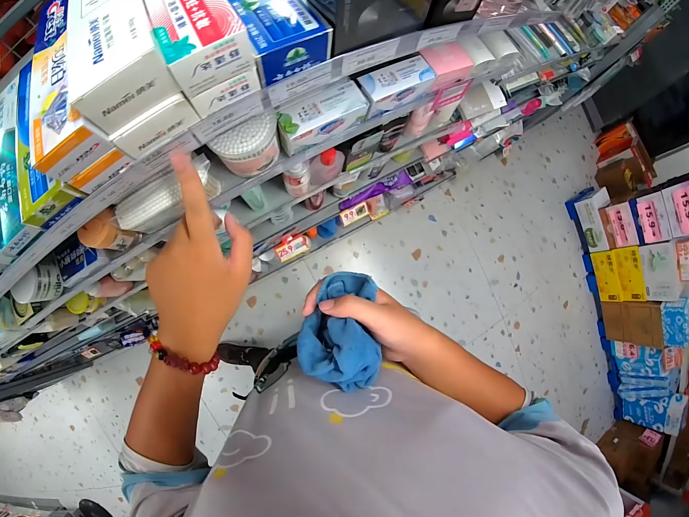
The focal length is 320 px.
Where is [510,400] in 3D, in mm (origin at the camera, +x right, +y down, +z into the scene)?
(219, 182, 334)

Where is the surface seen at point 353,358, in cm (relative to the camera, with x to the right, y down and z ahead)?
(1.0, 9.5, 28.9)

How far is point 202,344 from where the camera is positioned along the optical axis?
26.6 centimetres

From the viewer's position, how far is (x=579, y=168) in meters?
1.574

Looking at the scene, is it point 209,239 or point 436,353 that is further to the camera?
point 436,353

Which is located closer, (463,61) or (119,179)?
(119,179)

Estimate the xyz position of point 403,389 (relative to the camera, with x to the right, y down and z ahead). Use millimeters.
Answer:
(63, 133, 299)

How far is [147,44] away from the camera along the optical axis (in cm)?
10.9

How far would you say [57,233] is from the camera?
178mm

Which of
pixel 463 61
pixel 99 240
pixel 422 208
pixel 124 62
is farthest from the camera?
pixel 422 208

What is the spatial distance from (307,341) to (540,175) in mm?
1759

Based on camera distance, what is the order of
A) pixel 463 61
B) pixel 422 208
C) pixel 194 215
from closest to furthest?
1. pixel 194 215
2. pixel 463 61
3. pixel 422 208

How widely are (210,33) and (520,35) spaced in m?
0.648

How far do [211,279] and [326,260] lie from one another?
1.138m

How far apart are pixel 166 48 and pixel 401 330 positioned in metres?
0.312

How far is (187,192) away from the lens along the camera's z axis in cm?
22.0

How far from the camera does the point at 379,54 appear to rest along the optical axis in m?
0.218

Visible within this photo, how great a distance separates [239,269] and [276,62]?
0.618 ft

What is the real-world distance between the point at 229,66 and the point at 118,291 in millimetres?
479

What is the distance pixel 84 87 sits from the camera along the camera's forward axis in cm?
10.3

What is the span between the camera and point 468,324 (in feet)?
4.727

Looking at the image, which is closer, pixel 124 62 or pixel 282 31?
pixel 124 62

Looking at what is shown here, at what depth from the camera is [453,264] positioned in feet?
4.808
